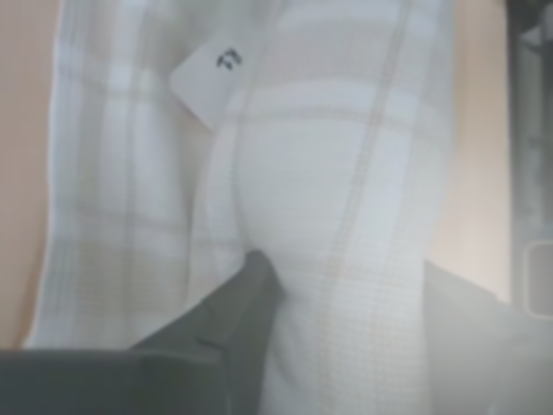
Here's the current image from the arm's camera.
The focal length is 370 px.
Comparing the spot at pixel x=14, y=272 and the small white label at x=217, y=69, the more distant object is the small white label at x=217, y=69.
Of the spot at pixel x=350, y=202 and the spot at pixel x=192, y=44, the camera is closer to the spot at pixel x=350, y=202.
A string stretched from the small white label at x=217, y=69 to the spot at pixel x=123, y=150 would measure 0.043 m.
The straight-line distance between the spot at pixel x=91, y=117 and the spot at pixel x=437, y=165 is 0.100 m.
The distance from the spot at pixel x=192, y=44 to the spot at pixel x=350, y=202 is 0.086 m.
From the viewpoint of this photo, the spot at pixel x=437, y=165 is 0.087 m away.
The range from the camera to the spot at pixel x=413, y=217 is 0.083 m.
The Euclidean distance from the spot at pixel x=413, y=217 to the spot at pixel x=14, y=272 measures 0.105 m.
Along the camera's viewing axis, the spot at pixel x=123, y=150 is 0.117 m out.
